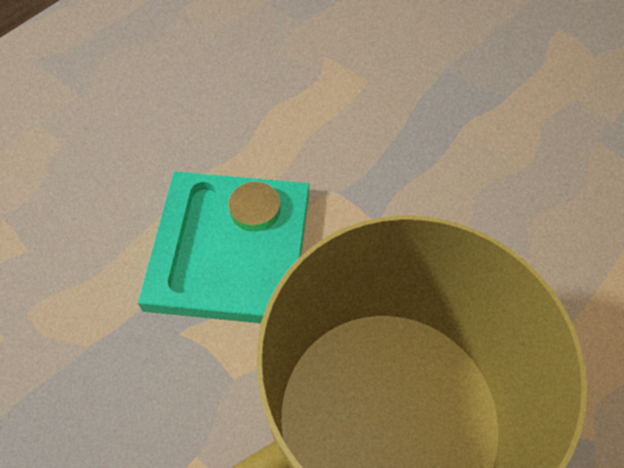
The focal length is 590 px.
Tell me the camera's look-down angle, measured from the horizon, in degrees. Around 60°.
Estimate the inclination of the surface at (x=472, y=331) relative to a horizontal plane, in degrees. Around 87°.
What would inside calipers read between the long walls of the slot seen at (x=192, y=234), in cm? Around 1.3 cm.
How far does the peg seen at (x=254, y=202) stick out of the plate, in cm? Around 0.7 cm.
